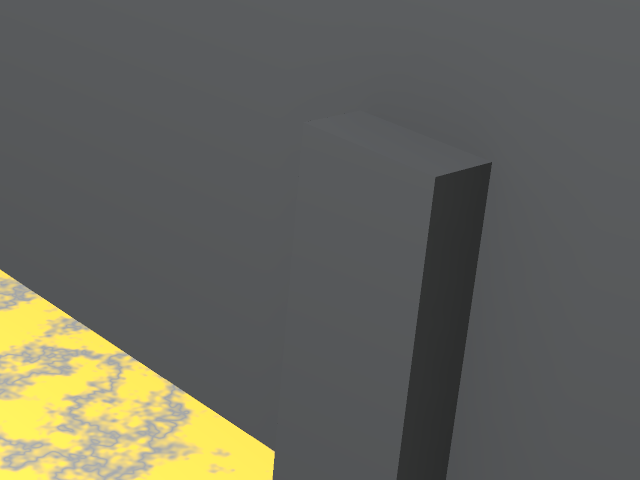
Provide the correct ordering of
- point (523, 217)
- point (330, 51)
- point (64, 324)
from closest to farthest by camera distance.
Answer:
point (523, 217) → point (330, 51) → point (64, 324)

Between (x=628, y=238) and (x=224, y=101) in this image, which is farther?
(x=224, y=101)

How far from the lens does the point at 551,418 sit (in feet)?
1.317

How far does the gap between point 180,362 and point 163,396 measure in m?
0.278

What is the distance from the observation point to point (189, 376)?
1.755 feet

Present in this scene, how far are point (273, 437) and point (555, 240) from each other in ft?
0.533

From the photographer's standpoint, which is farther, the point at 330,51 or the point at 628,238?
the point at 330,51

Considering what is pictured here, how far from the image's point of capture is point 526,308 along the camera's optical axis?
15.73 inches

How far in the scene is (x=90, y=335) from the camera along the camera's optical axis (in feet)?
2.863

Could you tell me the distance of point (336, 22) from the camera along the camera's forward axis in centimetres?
43.3

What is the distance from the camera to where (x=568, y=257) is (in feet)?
1.260

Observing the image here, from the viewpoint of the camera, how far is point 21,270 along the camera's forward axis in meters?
0.615

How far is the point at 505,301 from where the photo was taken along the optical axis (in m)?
0.405

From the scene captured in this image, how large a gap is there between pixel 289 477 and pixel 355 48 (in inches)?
5.76

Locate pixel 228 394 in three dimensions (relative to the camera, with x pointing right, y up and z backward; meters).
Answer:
(-0.035, -0.060, -0.518)

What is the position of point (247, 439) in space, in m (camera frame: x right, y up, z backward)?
(-0.042, -0.115, -0.772)

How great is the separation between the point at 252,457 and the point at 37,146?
252 mm

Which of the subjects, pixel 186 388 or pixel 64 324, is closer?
pixel 186 388

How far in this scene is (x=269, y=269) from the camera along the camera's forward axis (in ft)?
1.588

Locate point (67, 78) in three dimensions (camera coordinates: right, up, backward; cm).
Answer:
(-10.4, 6.7, -55.4)

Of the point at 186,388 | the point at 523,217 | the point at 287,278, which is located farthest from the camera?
the point at 186,388

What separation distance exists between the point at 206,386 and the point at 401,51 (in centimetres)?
17.6

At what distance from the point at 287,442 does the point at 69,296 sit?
0.568 feet
